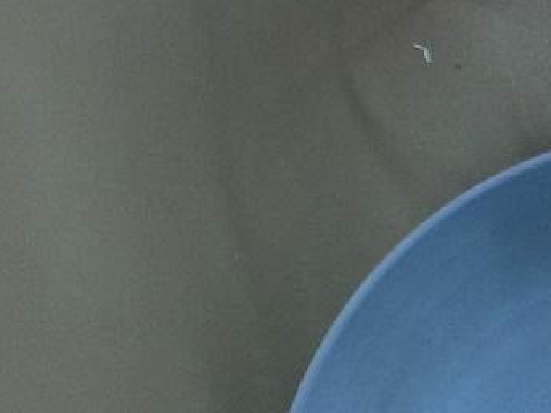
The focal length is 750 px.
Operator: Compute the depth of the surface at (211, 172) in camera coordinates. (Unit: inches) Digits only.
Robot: 9
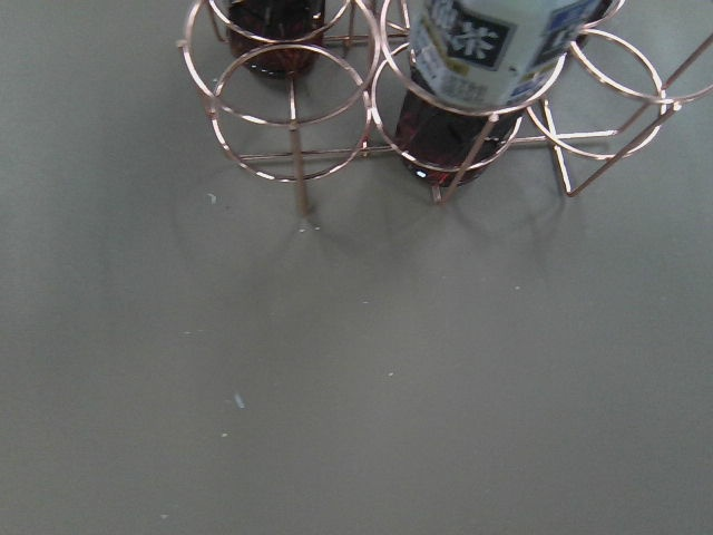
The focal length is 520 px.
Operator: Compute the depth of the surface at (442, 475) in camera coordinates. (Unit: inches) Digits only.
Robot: 12
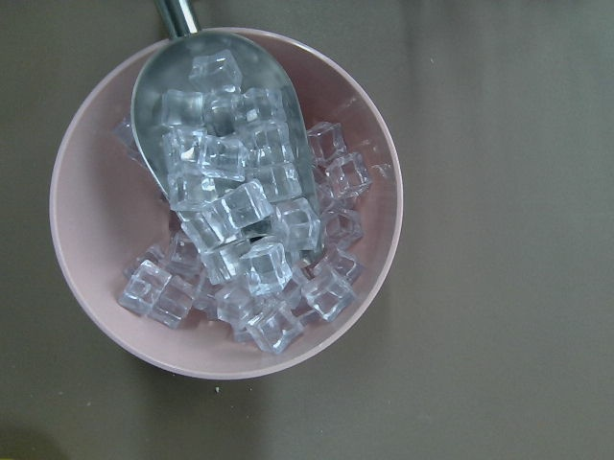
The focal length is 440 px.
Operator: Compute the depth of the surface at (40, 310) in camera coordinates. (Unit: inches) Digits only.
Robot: 14
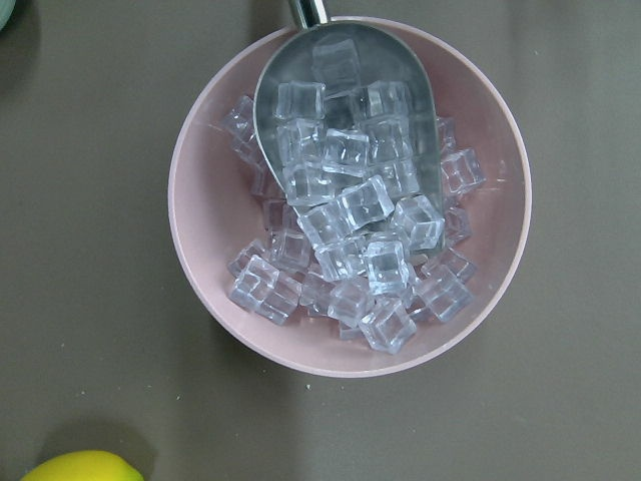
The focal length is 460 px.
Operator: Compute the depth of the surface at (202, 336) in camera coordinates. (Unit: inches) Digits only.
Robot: 14
